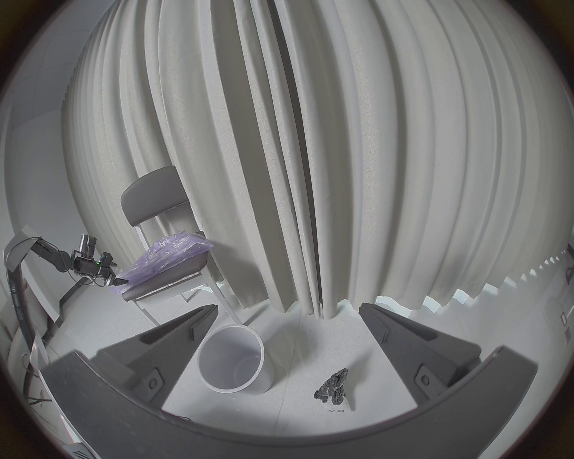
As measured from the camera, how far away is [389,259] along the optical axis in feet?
1.673

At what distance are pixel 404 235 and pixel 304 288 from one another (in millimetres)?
413

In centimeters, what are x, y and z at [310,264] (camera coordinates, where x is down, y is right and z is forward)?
(11.0, 7.5, 48.3)

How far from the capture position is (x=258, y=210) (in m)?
0.475

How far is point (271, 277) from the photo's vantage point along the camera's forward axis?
1.930 feet

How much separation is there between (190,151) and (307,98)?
400 millimetres

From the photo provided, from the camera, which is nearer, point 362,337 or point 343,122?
point 343,122

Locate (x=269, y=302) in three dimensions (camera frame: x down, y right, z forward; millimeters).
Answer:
(400, -97, 808)

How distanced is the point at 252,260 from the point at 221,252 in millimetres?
144

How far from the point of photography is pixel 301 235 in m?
0.439

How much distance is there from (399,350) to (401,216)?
0.502 metres

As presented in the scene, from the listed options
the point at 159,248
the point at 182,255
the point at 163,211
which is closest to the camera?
the point at 182,255

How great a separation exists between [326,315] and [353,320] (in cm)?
13.5

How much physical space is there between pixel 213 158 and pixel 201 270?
1.290 ft

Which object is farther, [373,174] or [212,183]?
[212,183]

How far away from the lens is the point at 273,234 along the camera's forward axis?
549mm

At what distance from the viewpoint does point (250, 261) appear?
67.3 cm

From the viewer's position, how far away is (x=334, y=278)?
1.717 ft

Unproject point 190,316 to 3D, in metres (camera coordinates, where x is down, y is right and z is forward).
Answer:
(0.045, -0.050, 0.066)

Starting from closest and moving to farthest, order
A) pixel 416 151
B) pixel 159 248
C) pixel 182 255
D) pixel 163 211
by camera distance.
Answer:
pixel 416 151 < pixel 182 255 < pixel 159 248 < pixel 163 211

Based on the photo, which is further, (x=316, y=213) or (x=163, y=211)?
(x=163, y=211)

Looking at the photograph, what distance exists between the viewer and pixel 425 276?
1.458 feet

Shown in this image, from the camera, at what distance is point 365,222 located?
17.01 inches
